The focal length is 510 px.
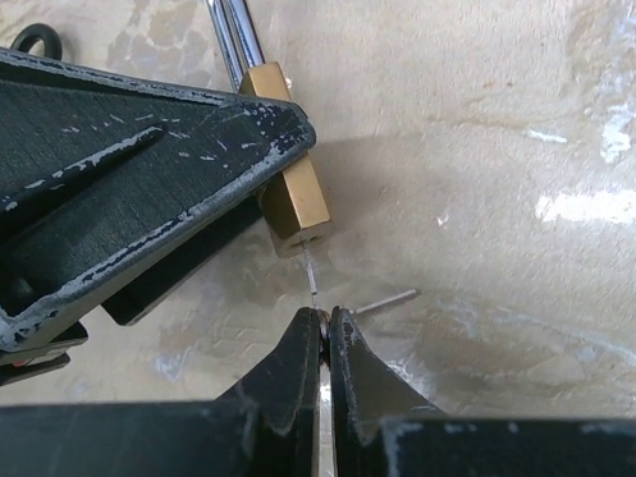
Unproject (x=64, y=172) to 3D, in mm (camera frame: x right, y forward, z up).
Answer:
(-52, 105, 14)

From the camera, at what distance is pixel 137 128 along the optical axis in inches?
4.63

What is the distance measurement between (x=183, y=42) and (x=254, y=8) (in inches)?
1.58

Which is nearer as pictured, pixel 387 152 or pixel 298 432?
pixel 298 432

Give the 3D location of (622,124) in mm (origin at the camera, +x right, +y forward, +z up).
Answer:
(86, 141, 32)

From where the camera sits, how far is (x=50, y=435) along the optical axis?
1.29 inches

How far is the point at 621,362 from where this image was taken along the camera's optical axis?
0.445 ft

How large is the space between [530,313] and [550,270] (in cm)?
1.4

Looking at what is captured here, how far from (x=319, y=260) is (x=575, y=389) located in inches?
3.70

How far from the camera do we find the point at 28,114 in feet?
0.370

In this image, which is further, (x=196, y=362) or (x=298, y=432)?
(x=196, y=362)

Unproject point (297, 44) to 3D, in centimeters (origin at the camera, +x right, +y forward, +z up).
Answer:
(-0.8, 20.0, 7.6)

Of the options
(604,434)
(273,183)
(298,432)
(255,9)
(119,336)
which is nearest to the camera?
(604,434)

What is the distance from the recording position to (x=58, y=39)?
26.4 cm

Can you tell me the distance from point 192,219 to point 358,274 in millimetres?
81

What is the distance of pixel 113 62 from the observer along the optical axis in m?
0.257

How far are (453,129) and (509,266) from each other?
0.158 ft

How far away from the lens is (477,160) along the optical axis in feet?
0.527

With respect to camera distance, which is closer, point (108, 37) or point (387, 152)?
point (387, 152)

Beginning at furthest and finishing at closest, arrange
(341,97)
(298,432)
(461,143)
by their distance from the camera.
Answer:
(341,97)
(461,143)
(298,432)

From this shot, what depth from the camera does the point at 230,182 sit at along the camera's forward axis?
0.119 meters

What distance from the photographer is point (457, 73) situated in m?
0.166

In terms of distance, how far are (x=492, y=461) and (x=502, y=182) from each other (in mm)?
138
